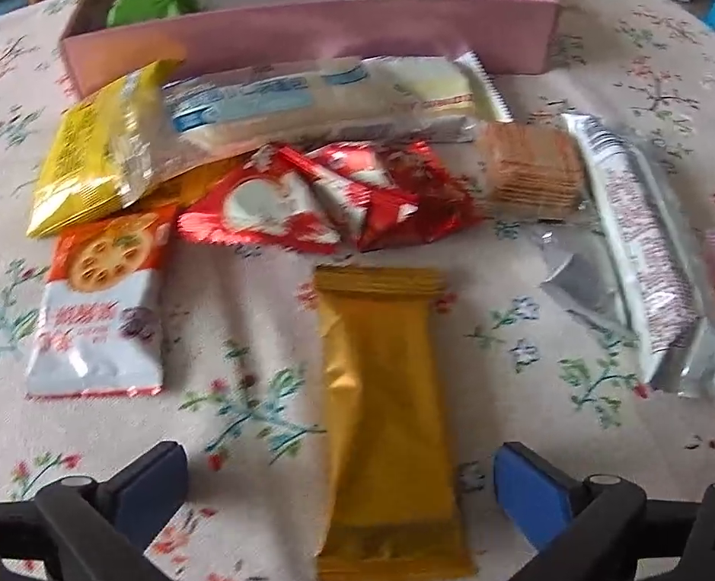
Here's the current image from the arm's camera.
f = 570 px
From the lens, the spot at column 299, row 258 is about 20.4 centimetres away.
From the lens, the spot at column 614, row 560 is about 7.3 centimetres away.
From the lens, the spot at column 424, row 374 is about 16.3 centimetres away.
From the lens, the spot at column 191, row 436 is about 15.9 centimetres away.
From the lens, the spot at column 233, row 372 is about 17.2 centimetres away.
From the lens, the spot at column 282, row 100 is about 20.9 centimetres away.
